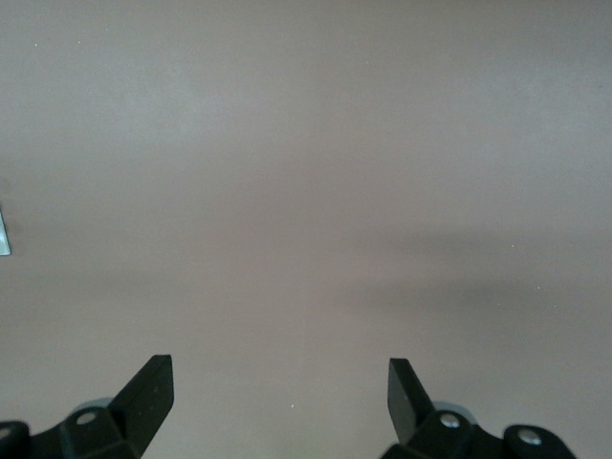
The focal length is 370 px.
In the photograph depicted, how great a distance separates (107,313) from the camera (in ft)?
1.913

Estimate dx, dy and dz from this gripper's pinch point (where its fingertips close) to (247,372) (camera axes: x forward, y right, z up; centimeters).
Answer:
(43.7, -8.9, -17.1)

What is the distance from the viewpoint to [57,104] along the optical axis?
1.691 feet

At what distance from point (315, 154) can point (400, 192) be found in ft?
0.438

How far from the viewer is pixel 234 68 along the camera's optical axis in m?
0.498

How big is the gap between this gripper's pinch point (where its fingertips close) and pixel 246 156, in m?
0.404

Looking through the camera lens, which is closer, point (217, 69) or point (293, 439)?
point (217, 69)

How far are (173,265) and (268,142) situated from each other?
23.5 centimetres

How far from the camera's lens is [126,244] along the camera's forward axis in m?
0.557

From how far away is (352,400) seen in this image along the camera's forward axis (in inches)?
23.91

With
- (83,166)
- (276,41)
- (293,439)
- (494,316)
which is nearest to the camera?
(276,41)

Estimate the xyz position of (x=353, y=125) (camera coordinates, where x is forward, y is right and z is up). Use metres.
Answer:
(0.512, 0.062, 0.146)

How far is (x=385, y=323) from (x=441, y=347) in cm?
9.8

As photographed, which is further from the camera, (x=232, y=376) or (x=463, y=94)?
(x=232, y=376)

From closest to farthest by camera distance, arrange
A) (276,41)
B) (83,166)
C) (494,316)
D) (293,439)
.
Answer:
(276,41) < (83,166) < (494,316) < (293,439)

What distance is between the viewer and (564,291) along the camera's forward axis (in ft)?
1.828

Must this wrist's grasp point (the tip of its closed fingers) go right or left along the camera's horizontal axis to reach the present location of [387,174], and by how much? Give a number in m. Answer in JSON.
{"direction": "right", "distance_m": 0.123}

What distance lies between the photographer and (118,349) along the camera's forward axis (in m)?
0.597

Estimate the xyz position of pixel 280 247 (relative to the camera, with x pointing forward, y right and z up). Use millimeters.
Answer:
(552, -41, -24)

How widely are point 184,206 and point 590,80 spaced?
0.587 meters

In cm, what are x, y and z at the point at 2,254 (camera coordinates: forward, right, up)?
(56.2, -47.0, -3.7)

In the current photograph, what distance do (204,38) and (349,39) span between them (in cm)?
19.4

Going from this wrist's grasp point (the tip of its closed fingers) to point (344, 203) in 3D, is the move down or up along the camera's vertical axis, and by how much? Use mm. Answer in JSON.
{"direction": "up", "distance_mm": 100}

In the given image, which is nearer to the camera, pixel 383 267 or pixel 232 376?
pixel 383 267

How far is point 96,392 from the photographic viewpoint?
61.5 cm

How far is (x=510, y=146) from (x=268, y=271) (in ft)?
1.277

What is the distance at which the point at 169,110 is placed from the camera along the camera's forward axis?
51.3cm
